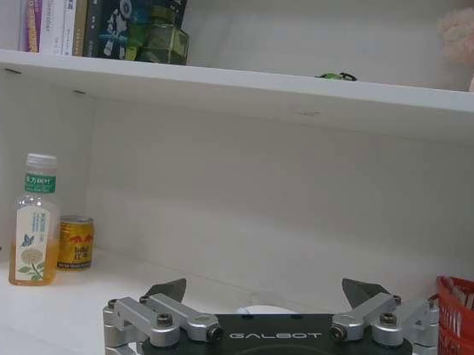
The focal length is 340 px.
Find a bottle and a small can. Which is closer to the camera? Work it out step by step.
Bottle: pixel (36, 244), depth ≈ 50.5 cm
Small can: pixel (77, 231), depth ≈ 58.4 cm
Comparison: 50.5 < 58.4
Closer: bottle
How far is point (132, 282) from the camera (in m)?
0.60
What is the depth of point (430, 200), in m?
0.54
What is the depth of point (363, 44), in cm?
55.4
